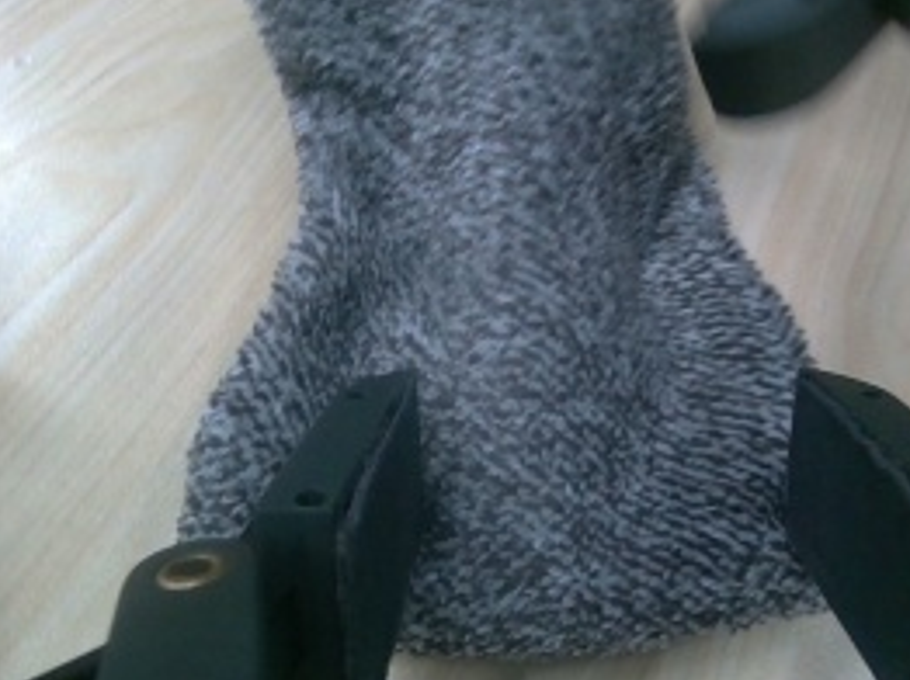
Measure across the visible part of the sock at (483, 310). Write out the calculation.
Real size: about 8.3 cm
Edges: (262, 310), (790, 310)
Size in the image = 790 - 262 = 528 px
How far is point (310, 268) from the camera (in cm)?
10.9
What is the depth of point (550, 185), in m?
0.114
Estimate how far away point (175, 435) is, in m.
0.132
